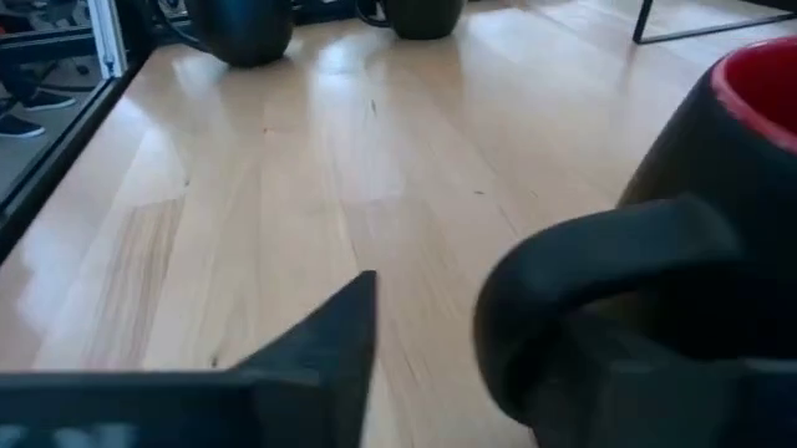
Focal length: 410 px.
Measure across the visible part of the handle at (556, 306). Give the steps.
Actual size ~ 4.8 cm
Endpoints: (479, 364), (700, 201)
Size in pixels = sqrt((700 - 479)**2 + (364 - 201)**2) = 275 px
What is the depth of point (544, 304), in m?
0.07
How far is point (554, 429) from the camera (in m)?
0.08
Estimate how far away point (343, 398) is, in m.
0.07
